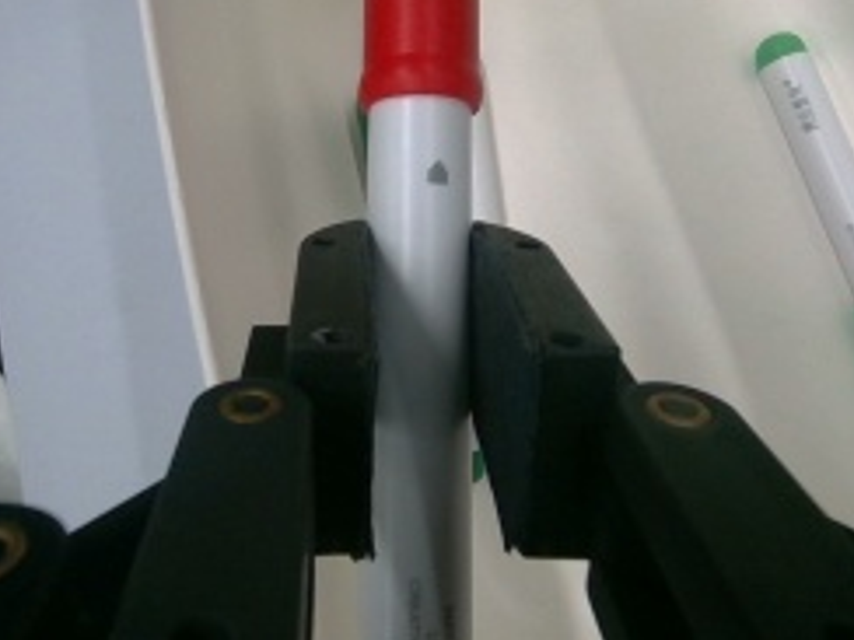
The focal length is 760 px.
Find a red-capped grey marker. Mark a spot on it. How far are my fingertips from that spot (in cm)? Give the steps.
Where the fingertips would meet: at (402, 271), depth ≈ 11.2 cm
Red-capped grey marker: at (418, 71), depth ≈ 9.5 cm
Forward = object depth − fingertip depth = 9.5 − 11.2 = -1.7 cm
Right of the fingertips ≈ 0.1 cm
Down from the fingertips ≈ -2.6 cm
Total distance = √(forward² + right² + down²) = √((-1.7)² + 0.1² + (-2.6)²) = 3.1 cm
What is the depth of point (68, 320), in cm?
28.6
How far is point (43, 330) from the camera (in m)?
0.287
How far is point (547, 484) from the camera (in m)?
0.074
